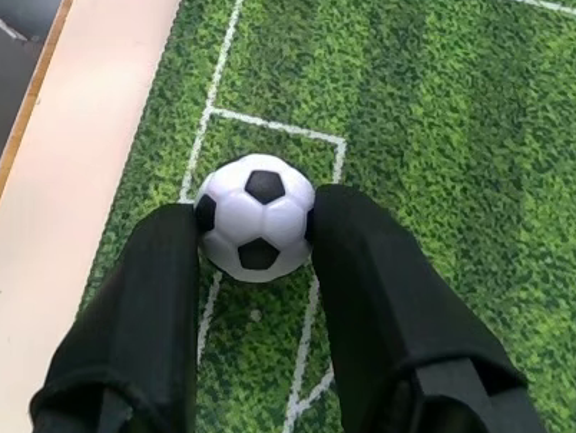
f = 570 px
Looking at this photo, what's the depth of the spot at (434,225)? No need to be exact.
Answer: About 12 centimeters from the camera.
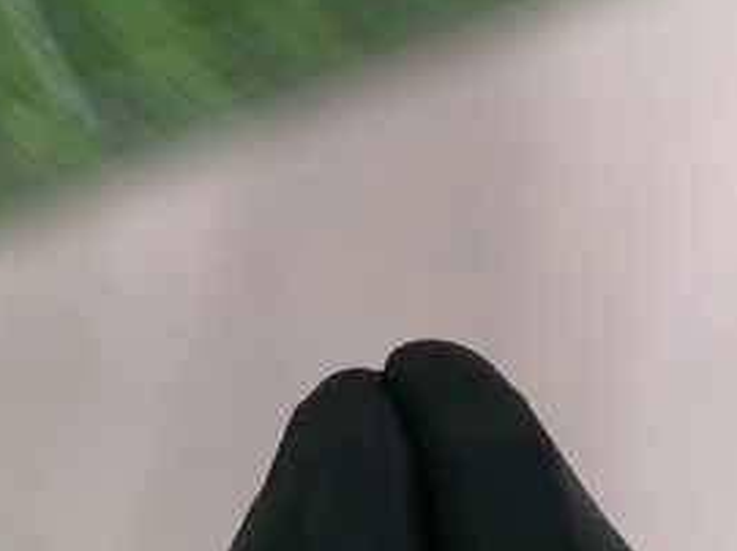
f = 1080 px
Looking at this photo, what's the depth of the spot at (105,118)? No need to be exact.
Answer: About 20 centimeters from the camera.
